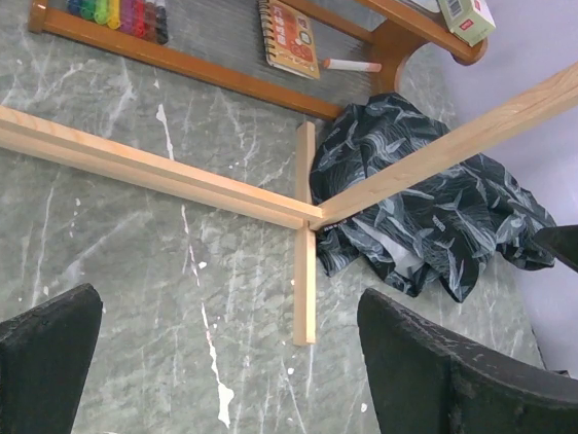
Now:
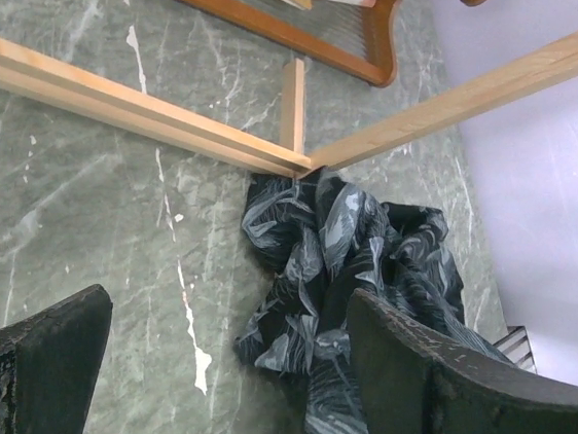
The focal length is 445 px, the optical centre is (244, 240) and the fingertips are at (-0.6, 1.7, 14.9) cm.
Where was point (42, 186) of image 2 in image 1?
[85, 240]
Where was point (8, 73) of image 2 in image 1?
[59, 149]
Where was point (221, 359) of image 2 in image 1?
[243, 394]
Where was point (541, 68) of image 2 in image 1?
[507, 118]
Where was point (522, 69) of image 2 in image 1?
[492, 120]
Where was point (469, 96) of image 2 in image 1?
[451, 145]
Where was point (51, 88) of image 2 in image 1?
[93, 159]
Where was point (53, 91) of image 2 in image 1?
[94, 161]
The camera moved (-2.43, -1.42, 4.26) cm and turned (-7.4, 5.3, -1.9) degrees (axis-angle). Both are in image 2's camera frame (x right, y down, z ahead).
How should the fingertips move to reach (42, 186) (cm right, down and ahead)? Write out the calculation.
In image 1: (85, 240)
Lens distortion: small
Without the rotation = (85, 240) rotated by (7.4, -5.3, 1.9) degrees = (36, 175)
Shift in y = 175 − 186 = -11 px
Pixels from centre = 175 − 240 = -65 px
Depth = (focal length × move down − pixels from centre × move ahead) / shift = (445 × (-1.42) − (-65) × 4.26) / (-11) = (-631.9 − (-276.9)) / (-11) = -355 / (-11) = 32.3 cm
Right of the camera = (x − centre x) × depth / focal length = (42 − 244) × 32.3 / 445 = -14.7 cm
Down from the camera = (y − centre y) × depth / focal length = (186 − 240) × 32.3 / 445 = -3.9 cm
Offset = (right, down, depth) − fingertips = (-14.7, -3.9, 32.3) − (-0.6, 1.7, 14.9) = (-14.1, -5.6, 17.4) cm
Is that point where the fingertips would close? no
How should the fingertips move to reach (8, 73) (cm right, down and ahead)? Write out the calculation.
In image 1: (59, 149)
Lens distortion: small
Without the rotation = (59, 149) rotated by (7.4, -5.3, 1.9) degrees = (5, 74)
Shift in x = 5 − 8 = -3 px, too small to triangulate
Estimated depth ≈ 29.8 cm
Right of the camera ≈ -16.0 cm
Down from the camera ≈ -11.3 cm
Offset = (right, down, depth) − fingertips = (-16.0, -11.3, 29.8) − (-0.6, 1.7, 14.9) = (-15.4, -13.0, 14.9) cm
Is that point where the fingertips would close? no
